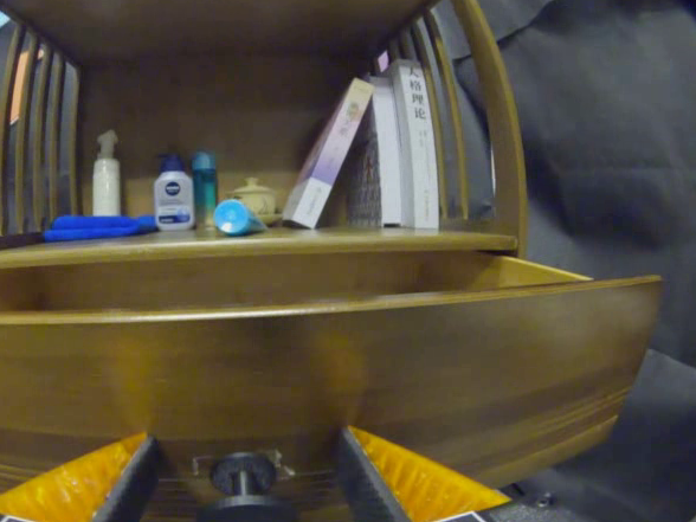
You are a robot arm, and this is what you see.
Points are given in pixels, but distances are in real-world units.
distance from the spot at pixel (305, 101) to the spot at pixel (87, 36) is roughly 405 mm
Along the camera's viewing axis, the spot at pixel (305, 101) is 643 mm out.
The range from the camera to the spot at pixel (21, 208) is 349 mm.
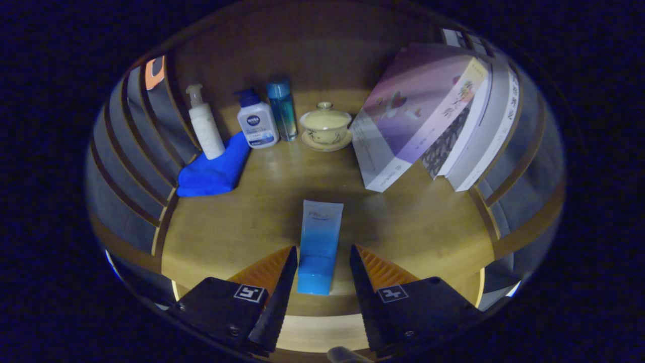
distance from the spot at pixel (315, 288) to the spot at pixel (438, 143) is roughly 256 mm
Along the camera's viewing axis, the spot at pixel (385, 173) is 181 mm out.
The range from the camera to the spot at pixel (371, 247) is 175 mm.
